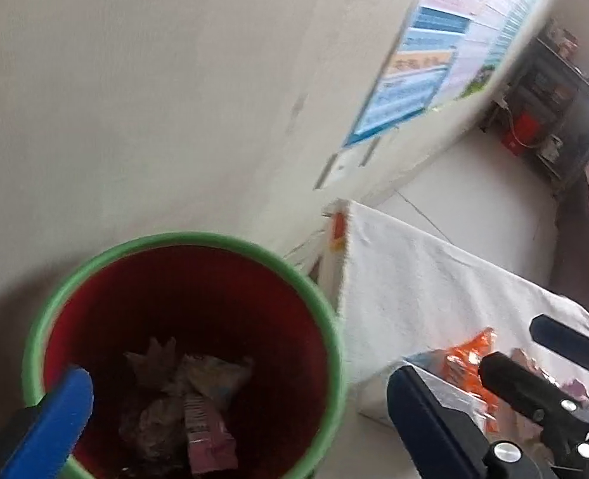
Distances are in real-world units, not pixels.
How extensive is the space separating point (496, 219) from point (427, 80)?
1.002 metres

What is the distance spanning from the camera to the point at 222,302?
39.0 centimetres

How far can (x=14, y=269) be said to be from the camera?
0.859 ft

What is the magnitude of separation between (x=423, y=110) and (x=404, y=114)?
136 millimetres

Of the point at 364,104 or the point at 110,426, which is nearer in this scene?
the point at 110,426

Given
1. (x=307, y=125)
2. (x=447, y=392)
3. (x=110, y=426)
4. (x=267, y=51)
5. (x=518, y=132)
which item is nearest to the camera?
(x=447, y=392)

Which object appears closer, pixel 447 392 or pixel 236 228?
pixel 447 392

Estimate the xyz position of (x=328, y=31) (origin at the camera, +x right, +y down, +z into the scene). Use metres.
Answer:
(0.043, -0.222, 0.375)

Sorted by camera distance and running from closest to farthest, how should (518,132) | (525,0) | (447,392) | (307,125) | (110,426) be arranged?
(447,392), (110,426), (307,125), (525,0), (518,132)

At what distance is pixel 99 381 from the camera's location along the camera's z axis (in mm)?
371

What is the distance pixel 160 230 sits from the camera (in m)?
0.411

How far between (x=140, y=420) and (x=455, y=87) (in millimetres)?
1107

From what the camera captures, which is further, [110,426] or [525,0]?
[525,0]

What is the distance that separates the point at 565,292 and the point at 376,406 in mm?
1264

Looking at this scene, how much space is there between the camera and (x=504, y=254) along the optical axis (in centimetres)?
140.2

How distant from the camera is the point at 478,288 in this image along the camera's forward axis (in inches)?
18.89

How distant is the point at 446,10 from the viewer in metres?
0.564

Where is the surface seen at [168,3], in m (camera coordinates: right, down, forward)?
(-0.077, -0.158, 0.213)

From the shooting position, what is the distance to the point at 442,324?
417 millimetres

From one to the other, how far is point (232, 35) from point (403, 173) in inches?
41.63

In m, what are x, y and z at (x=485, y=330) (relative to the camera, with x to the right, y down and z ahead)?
(0.214, 0.096, 0.387)

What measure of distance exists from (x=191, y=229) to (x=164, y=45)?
262 millimetres

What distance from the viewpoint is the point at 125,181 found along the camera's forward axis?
12.24 inches
